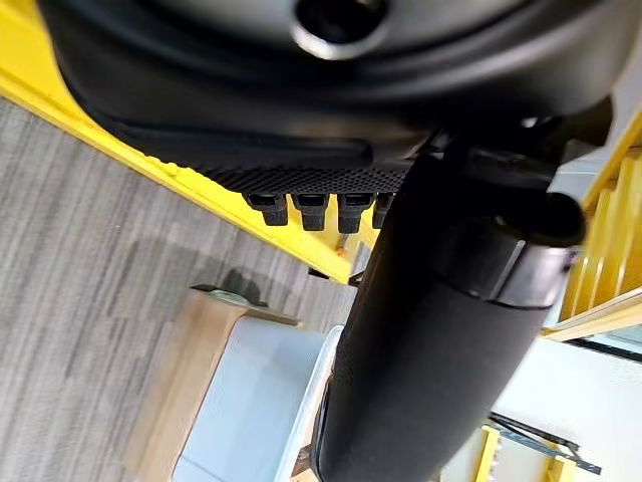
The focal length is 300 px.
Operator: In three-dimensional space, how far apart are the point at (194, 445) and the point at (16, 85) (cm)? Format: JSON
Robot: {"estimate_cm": 77.0}
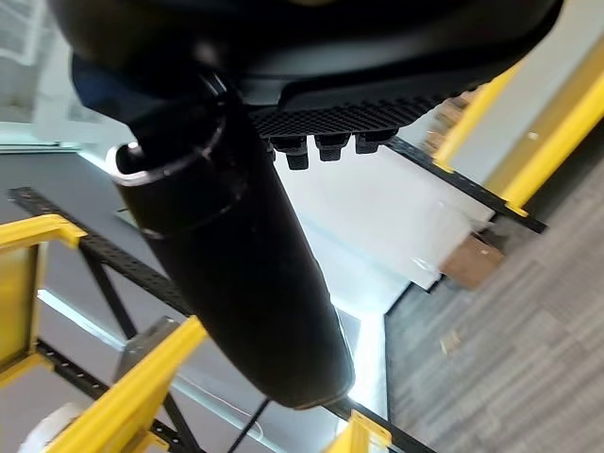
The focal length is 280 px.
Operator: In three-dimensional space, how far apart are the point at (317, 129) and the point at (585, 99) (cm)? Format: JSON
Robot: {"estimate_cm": 159.0}
